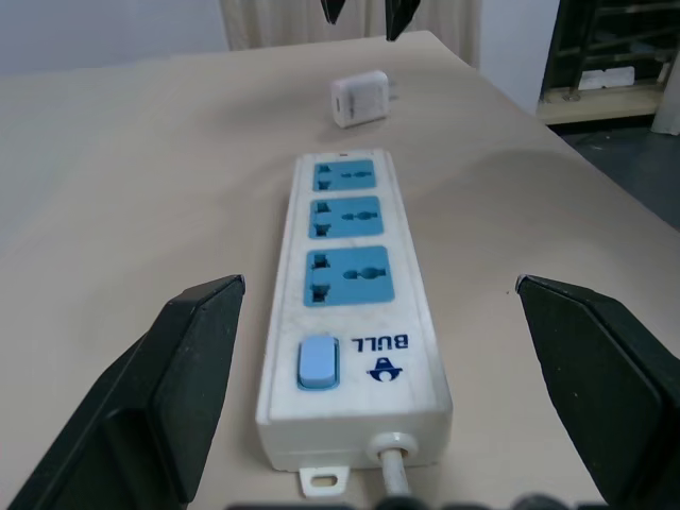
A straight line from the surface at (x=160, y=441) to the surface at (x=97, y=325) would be 0.153 m long.
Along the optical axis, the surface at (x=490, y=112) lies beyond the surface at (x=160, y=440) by 0.291 m.
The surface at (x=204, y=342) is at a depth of 0.077 m.
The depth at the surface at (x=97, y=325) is 0.190 m.
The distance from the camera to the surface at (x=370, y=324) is 0.131 m.
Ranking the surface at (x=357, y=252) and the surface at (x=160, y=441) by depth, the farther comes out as the surface at (x=357, y=252).
